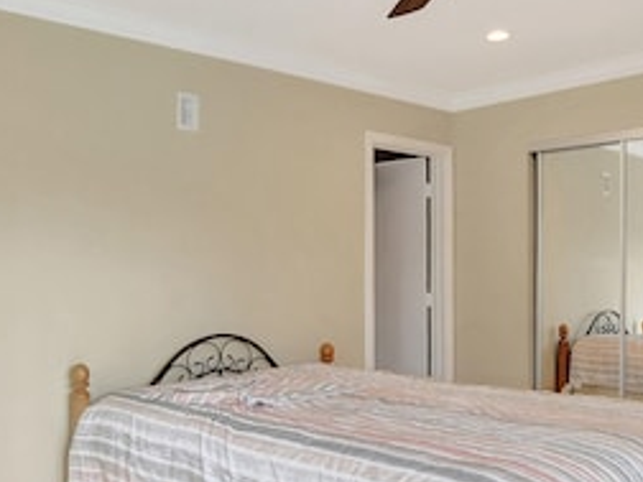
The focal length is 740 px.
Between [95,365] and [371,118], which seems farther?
[371,118]

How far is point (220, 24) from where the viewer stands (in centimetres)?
395

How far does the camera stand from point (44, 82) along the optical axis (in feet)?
11.3

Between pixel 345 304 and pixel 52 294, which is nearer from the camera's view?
pixel 52 294

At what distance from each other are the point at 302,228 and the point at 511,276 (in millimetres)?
1621

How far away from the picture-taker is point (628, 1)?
3798 mm

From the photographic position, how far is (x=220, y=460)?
2.59 m

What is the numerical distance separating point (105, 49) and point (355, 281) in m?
2.17

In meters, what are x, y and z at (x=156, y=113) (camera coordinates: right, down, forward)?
(-0.88, -0.66, 3.89)

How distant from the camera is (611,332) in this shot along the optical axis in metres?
4.90

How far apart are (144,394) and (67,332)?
546 mm

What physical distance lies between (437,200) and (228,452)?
339 cm

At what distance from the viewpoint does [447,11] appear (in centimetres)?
386

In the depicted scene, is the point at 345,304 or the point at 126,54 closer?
the point at 126,54

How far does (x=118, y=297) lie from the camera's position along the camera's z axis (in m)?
3.68

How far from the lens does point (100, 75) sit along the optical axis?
12.0ft

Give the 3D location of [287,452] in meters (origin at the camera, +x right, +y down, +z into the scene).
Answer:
(-0.12, 0.70, 2.42)

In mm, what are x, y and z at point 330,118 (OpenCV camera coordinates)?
(35, -770, 4814)

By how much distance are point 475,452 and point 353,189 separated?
283 centimetres

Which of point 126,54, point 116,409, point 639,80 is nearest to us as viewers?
point 116,409

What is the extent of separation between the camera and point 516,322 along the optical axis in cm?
526

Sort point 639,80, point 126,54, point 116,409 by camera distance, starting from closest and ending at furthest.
1. point 116,409
2. point 126,54
3. point 639,80

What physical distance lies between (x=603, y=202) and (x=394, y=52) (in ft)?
5.49
